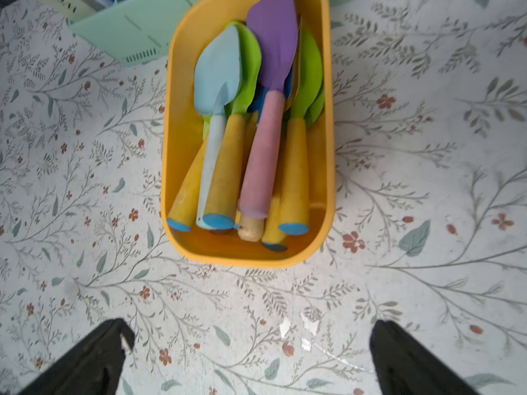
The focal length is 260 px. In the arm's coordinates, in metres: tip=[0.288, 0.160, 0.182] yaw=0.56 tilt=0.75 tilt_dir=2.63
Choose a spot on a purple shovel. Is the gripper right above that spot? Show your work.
Purple shovel: at (271, 48)
Where the gripper would land: (327, 273)
Error right in the picture ≈ -0.036 m
Error up in the picture ≈ 0.200 m
Picture right, in the arm's axes = (cos(yaw), sin(yaw)) = (cos(0.56), sin(0.56)) = (0.847, 0.531)
Picture up, in the arm's axes = (-sin(yaw), cos(yaw)) = (-0.531, 0.847)
Move = error right · picture right + error up · picture up = -0.036 · (0.847, 0.531) + 0.200 · (-0.531, 0.847) = (-0.137, 0.150) m
New position = tip + move = (0.288, 0.160) + (-0.137, 0.150) = (0.151, 0.310) m
Distance to move = √((-0.137)² + 0.150²) = 0.203 m
Lined up (within 0.02 m)? 0.203 ≥ 0.02, so no
